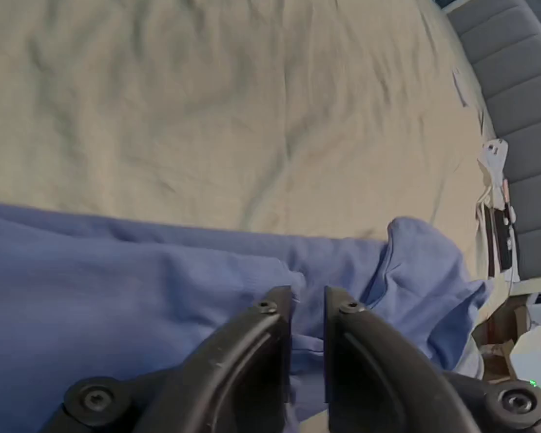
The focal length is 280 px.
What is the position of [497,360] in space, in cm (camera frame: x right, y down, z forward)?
(123.0, 90.4, 110.5)

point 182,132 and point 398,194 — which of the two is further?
point 398,194

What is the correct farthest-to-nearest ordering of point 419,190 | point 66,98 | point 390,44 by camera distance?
point 390,44 → point 419,190 → point 66,98

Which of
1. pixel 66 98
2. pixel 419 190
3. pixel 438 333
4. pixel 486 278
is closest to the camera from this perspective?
pixel 66 98

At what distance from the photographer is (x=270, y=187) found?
0.200 m

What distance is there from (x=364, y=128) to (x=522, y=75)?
86.4 centimetres

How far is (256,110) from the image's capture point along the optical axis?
0.202 meters

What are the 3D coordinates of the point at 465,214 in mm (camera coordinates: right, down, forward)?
(343, 10, 413)

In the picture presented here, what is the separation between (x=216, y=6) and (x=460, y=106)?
0.625 meters

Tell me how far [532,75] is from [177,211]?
42.35 inches

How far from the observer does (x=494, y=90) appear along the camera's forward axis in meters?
0.672

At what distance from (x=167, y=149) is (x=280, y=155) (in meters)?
0.086

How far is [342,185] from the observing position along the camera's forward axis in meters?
0.243

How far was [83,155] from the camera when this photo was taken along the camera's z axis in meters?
0.132

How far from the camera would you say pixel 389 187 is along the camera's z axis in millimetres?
285

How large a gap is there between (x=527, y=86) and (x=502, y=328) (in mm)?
1739

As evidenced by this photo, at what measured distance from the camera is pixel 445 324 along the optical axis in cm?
22.3

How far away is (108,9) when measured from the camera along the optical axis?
139mm

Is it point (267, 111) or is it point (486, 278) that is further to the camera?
point (486, 278)

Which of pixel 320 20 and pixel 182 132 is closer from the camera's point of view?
pixel 182 132

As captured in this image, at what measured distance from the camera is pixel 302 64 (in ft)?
0.785

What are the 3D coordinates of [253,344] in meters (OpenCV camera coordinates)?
(-0.006, 0.038, 0.078)

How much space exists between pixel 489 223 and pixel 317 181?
512 mm
